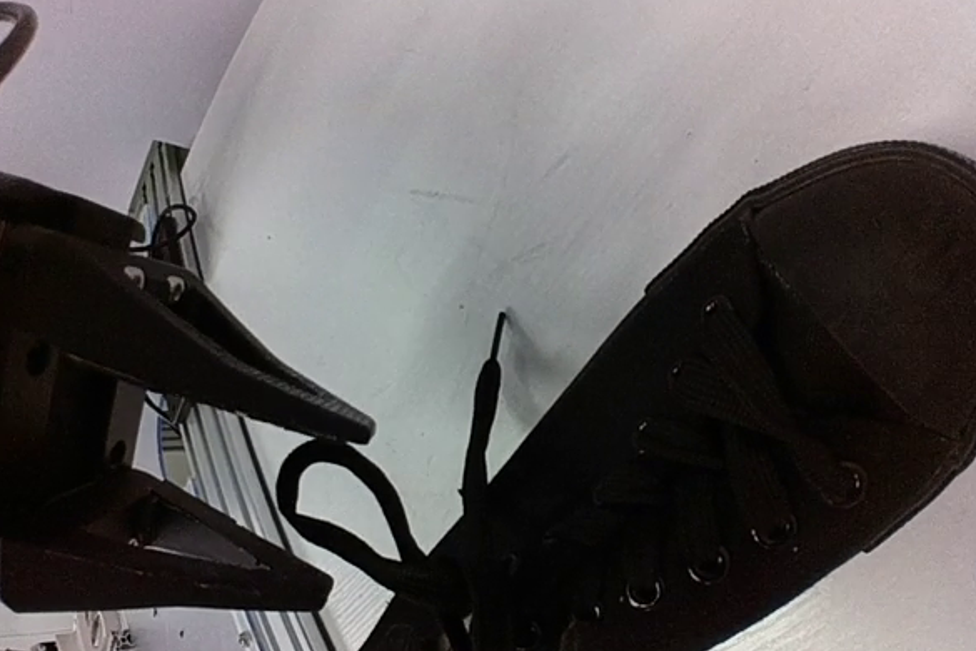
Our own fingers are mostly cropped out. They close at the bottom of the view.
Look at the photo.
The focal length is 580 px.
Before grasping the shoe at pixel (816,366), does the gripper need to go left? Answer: nope
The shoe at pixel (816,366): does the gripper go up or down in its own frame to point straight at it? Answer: up
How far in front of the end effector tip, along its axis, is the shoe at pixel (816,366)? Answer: 31mm
